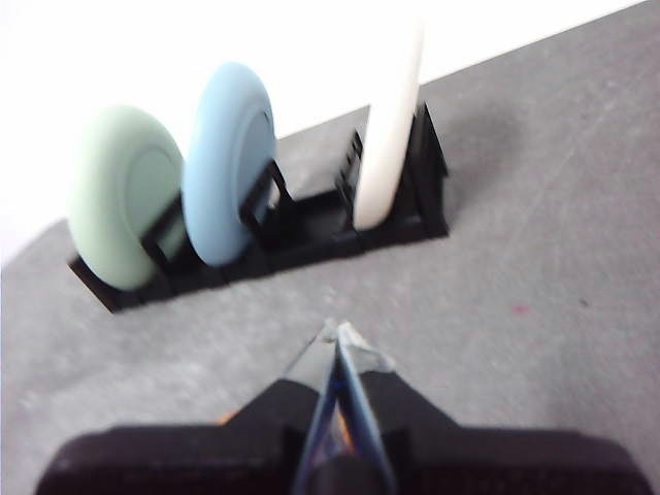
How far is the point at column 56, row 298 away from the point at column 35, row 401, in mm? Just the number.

237

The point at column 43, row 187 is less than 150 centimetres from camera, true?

Yes.

